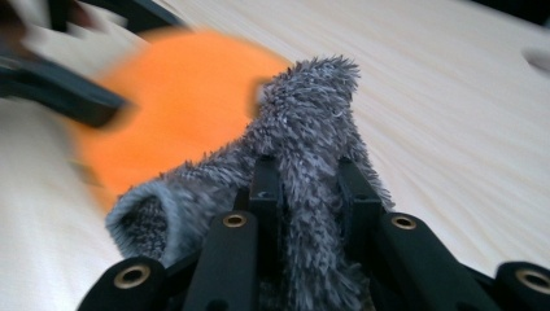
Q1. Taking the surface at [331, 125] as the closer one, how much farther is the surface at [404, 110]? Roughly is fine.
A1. About 15 cm

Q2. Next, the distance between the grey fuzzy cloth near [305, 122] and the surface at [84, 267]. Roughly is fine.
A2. About 15 cm

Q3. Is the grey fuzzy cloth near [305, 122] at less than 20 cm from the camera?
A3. Yes

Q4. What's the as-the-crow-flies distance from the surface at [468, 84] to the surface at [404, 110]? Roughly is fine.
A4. About 9 cm

